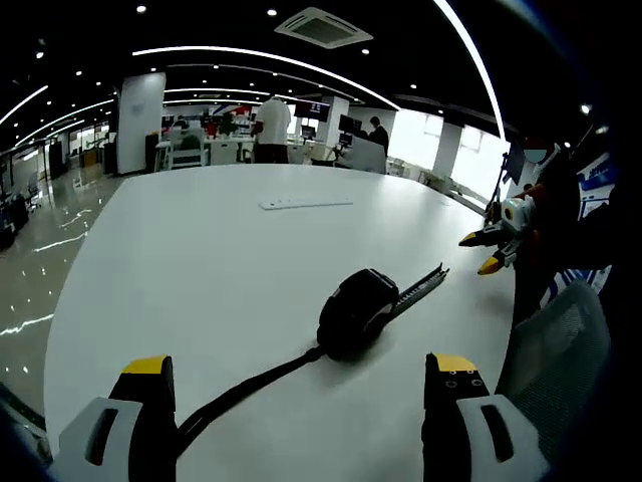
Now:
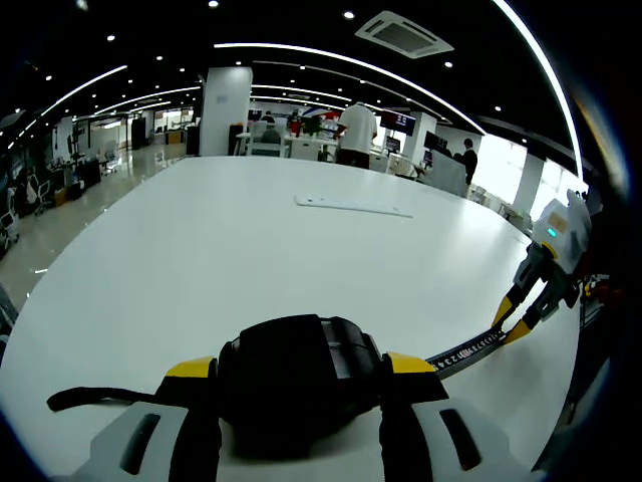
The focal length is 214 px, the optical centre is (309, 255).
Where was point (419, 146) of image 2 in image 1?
[333, 129]
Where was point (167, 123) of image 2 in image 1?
[81, 143]
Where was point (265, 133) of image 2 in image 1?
[184, 139]
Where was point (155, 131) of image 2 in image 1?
[71, 154]
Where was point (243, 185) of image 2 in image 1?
[208, 198]
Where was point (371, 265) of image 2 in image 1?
[344, 246]
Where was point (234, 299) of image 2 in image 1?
[277, 289]
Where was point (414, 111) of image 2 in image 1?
[326, 96]
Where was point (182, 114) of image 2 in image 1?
[95, 132]
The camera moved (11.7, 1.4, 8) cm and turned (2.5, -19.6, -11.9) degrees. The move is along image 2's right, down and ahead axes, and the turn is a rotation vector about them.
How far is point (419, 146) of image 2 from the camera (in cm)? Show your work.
Match in image 1: (333, 129)
Lens distortion: too large to triangulate
Depth by eye ≈ 514.6 cm
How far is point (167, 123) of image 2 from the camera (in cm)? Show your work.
Match in image 1: (81, 143)
Lens distortion: too large to triangulate
Depth by eye ≈ 419.3 cm
